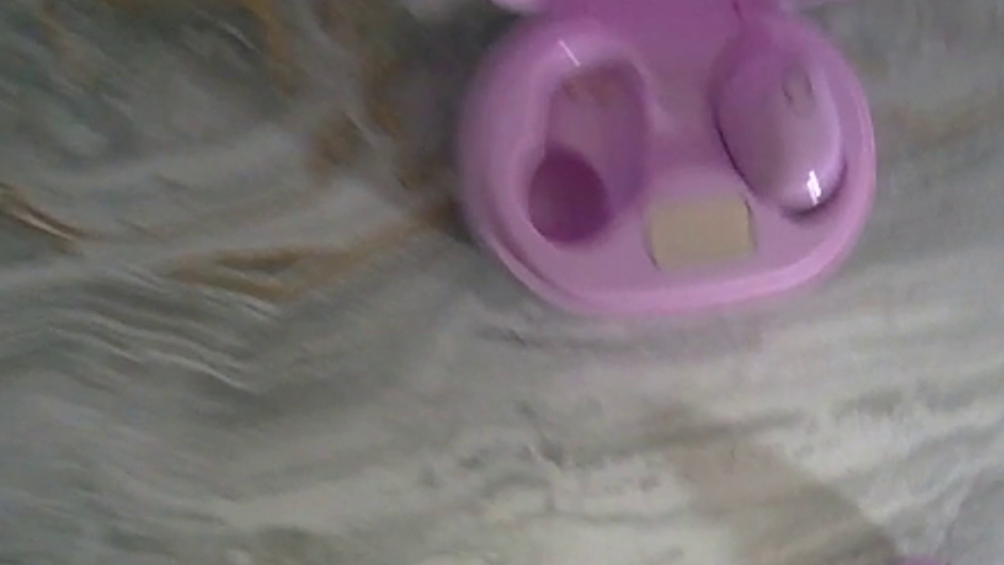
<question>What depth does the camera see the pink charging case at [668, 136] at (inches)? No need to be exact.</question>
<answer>5 inches</answer>
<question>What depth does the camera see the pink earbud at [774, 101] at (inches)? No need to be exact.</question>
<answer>5 inches</answer>
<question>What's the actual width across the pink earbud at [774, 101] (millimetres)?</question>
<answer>15 millimetres</answer>
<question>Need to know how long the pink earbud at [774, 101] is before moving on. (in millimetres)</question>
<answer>21 millimetres</answer>
